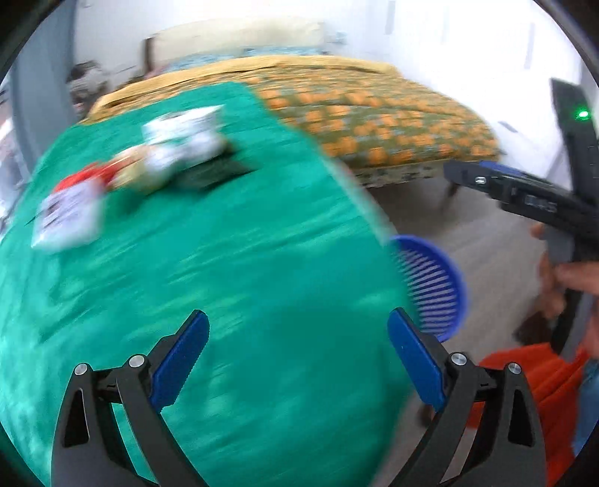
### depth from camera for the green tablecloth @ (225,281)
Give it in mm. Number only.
145

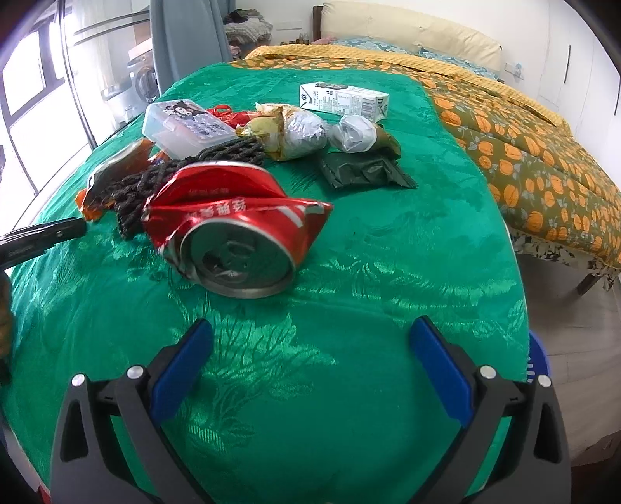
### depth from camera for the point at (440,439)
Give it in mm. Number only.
72

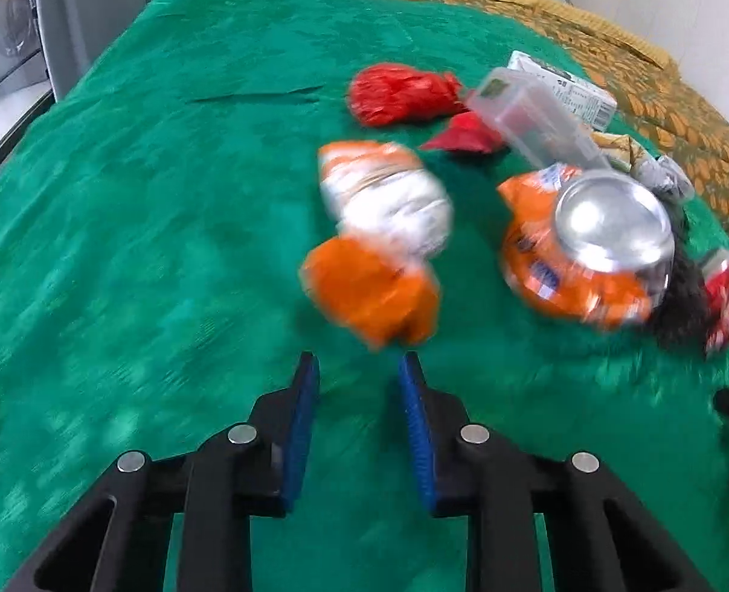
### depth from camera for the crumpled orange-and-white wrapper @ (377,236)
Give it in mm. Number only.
122

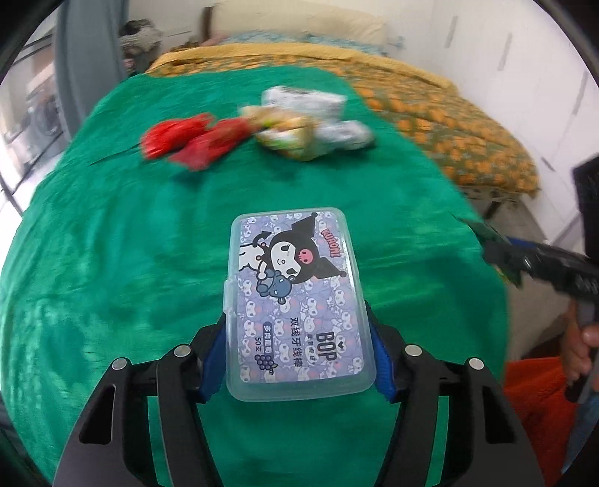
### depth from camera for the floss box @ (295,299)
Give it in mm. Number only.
93

